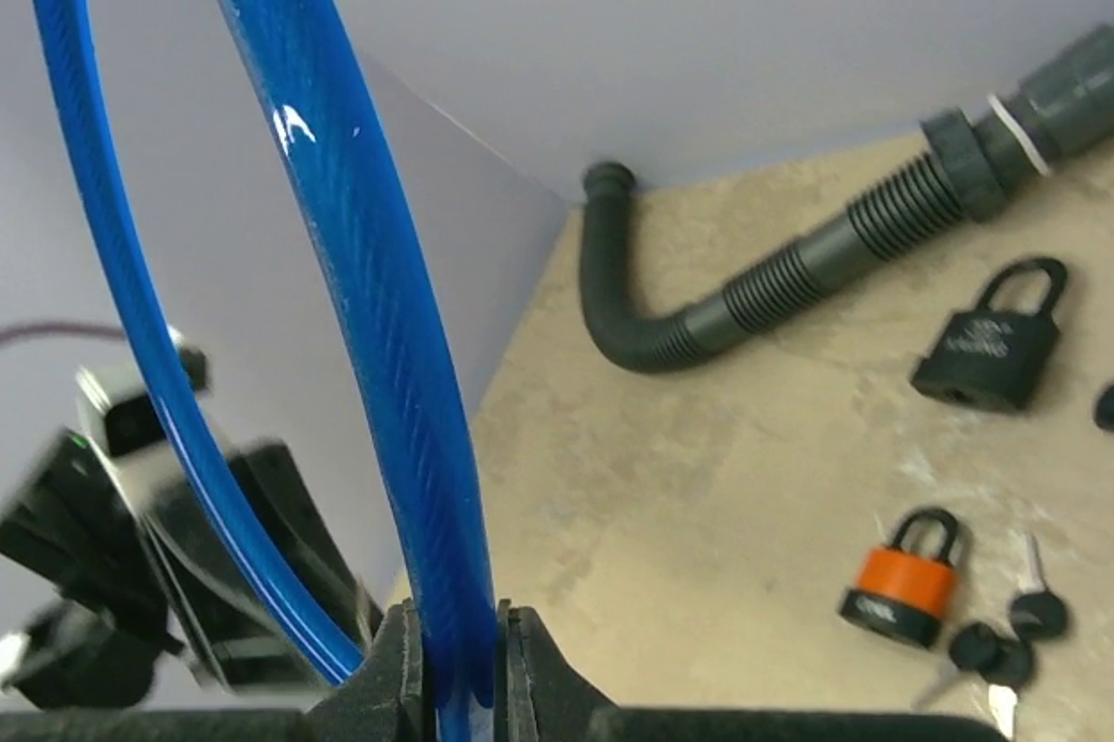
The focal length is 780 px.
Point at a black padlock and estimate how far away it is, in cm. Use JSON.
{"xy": [980, 367], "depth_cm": 39.6}
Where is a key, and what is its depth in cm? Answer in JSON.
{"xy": [1038, 608], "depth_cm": 34.7}
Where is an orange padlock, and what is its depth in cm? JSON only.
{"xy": [894, 603], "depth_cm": 38.5}
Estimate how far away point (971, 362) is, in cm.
40.0
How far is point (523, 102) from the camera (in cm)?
77.7
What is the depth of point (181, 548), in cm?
33.6
